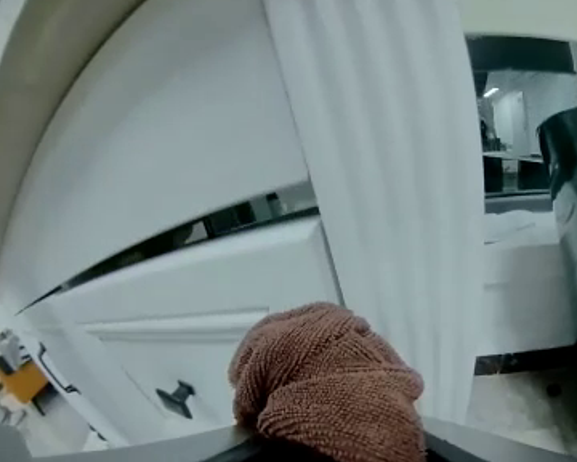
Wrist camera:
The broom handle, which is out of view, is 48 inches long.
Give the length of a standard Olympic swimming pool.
A standard Olympic swimming pool is 50 metres long.
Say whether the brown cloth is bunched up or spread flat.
The brown cloth is bunched up.
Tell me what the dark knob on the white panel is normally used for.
It is normally gripped to pull a drawer or door open.
Depth reading at the drawer knob near (178, 397)?
That's 152 millimetres.
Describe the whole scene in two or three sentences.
A gripper holds a bunched brown cloth in front of white furniture with a panelled front, a dark knob and a fluted post. On the right there is a dark-framed opening or reflective surface showing part of a room, and some cluttered items, including something orange, are visible at the lower left.
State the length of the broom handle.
48 inches
